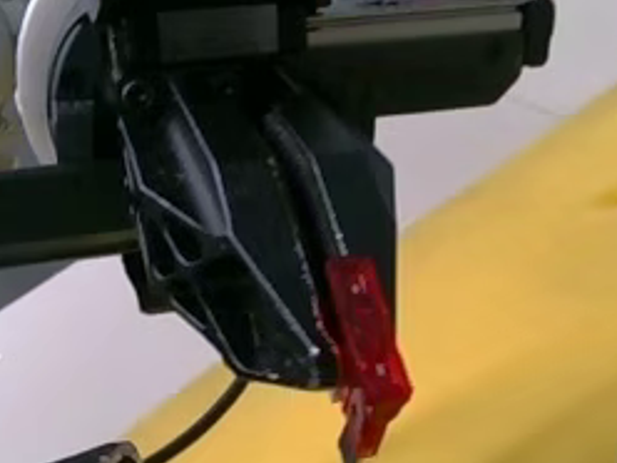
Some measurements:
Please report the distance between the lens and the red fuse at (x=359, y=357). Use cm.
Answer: Approximately 10.6 cm.
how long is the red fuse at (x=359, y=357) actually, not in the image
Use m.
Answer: Approximately 0.022 m.
